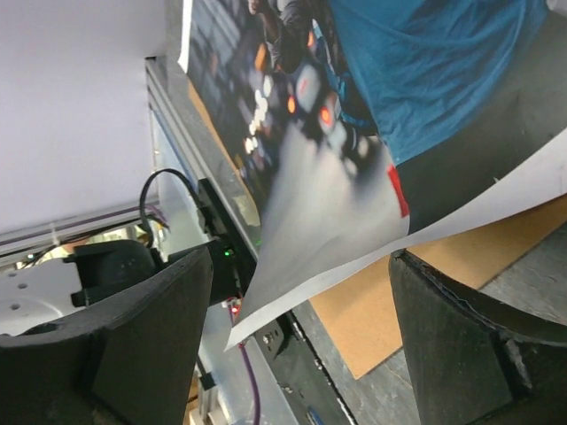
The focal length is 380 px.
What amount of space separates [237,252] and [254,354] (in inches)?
5.97

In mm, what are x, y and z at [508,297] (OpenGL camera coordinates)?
(85, -32, -138)

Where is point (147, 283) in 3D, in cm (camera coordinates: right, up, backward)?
(-3.7, -1.9, -10.6)

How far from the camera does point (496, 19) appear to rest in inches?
4.46

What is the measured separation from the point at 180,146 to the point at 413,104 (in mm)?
390

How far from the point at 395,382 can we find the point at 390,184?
0.122 metres

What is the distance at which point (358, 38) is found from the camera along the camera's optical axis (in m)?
0.166

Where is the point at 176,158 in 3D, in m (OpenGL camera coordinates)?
(-0.139, 0.070, -0.511)

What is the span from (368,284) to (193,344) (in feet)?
0.389

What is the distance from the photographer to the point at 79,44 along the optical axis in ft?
1.556

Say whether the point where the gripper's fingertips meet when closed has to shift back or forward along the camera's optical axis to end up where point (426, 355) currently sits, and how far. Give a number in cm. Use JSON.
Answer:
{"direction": "back", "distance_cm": 4.5}

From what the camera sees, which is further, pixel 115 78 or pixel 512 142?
pixel 115 78

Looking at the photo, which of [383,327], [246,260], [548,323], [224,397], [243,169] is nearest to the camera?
[548,323]

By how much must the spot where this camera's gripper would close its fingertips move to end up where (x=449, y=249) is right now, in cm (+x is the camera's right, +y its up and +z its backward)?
(6.3, 0.2, -0.7)

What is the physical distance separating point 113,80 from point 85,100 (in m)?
0.047

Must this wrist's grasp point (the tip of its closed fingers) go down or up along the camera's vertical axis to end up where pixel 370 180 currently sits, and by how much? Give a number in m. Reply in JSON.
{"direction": "up", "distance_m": 0.033}

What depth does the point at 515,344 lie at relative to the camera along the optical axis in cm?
5.9

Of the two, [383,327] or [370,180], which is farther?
[383,327]

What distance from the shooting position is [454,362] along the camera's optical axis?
84 mm

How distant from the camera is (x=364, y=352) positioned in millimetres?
235

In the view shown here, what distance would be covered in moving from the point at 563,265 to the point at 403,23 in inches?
4.04

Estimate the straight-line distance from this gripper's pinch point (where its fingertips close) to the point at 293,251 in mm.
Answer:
121

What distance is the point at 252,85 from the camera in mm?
267

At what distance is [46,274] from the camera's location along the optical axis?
0.308 m

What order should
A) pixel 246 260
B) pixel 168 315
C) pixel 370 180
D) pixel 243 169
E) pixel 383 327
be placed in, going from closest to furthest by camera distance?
1. pixel 168 315
2. pixel 370 180
3. pixel 383 327
4. pixel 243 169
5. pixel 246 260

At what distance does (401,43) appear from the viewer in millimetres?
146
